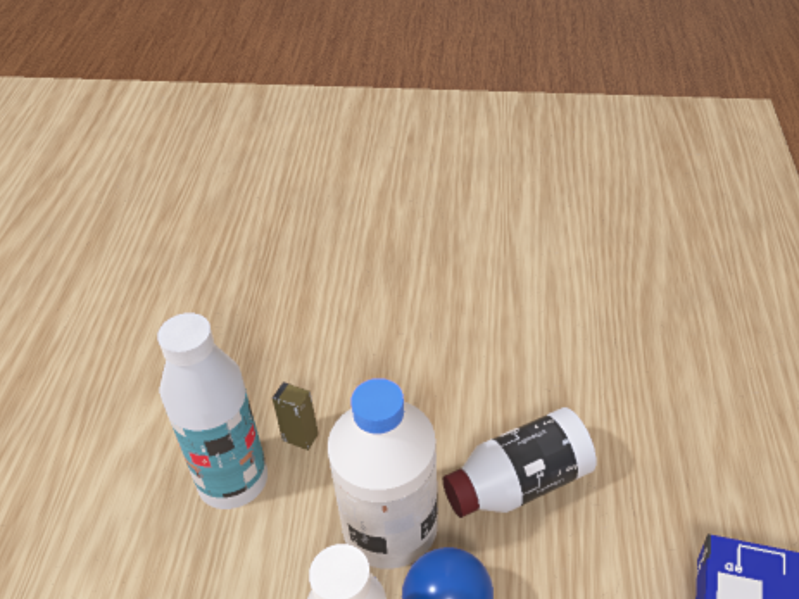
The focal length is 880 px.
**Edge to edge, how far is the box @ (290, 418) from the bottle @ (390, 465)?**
5.4 centimetres

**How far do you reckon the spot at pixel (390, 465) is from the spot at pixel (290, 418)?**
13.9 centimetres

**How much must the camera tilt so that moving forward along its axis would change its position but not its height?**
47 deg

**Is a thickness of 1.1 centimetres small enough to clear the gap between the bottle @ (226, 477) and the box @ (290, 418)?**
yes

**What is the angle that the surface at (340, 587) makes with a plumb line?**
90 deg

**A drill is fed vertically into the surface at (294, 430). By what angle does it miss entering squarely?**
90 deg

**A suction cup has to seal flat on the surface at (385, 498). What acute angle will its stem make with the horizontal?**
1 deg

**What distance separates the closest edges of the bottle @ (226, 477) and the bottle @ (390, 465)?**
6.3 centimetres

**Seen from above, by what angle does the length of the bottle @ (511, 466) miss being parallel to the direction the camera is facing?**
69 deg

